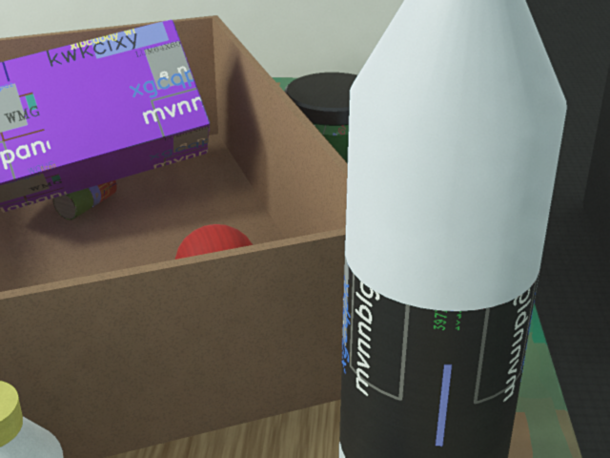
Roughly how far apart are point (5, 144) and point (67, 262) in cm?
9.9

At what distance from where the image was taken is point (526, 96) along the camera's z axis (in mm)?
330

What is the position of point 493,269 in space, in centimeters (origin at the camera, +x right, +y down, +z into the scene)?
(7.6, 1.6, 35.8)

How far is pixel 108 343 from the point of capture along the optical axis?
466 millimetres

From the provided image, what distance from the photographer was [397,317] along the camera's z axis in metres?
0.375

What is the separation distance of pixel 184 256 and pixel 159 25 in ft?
0.694

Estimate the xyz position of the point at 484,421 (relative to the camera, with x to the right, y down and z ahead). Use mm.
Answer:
(82, 88, 404)

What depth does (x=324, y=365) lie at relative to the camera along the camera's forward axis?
52.8cm

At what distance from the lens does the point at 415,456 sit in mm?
411

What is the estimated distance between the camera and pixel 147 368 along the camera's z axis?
483mm

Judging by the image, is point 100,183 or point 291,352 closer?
point 291,352

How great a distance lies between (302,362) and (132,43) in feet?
1.016

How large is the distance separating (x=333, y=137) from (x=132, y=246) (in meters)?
0.179

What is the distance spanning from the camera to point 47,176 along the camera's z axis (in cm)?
66.2

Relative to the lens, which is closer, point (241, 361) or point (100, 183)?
point (241, 361)

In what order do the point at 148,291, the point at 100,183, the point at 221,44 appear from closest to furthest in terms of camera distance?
the point at 148,291, the point at 100,183, the point at 221,44

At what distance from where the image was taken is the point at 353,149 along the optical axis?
1.195 feet

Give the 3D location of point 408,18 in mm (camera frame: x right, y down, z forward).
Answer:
(39, -80, 336)

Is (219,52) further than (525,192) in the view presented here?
Yes

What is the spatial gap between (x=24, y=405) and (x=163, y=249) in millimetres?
237

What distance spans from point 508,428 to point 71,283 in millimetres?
227

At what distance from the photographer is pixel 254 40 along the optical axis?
98.9 cm

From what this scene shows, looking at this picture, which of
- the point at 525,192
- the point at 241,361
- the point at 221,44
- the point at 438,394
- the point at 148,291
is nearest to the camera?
the point at 525,192
